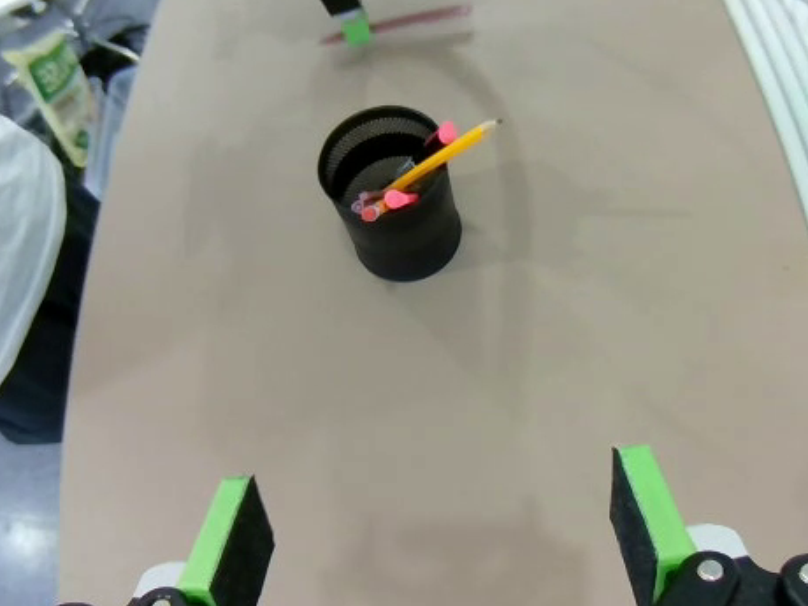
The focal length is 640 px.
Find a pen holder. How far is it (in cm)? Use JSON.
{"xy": [411, 243], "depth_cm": 41.6}
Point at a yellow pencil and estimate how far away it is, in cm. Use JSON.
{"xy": [462, 144], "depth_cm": 35.5}
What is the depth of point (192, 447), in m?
0.439
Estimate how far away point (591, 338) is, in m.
0.429
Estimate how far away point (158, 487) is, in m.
0.430
